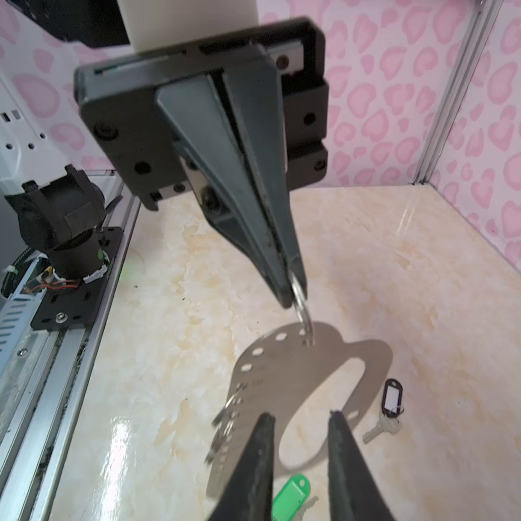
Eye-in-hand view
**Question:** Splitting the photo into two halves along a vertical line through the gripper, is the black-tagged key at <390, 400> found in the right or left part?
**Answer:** right

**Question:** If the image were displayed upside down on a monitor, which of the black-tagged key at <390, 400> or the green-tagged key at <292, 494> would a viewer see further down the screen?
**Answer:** the black-tagged key

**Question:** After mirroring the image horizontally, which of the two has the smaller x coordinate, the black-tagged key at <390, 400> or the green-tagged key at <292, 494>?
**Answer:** the black-tagged key

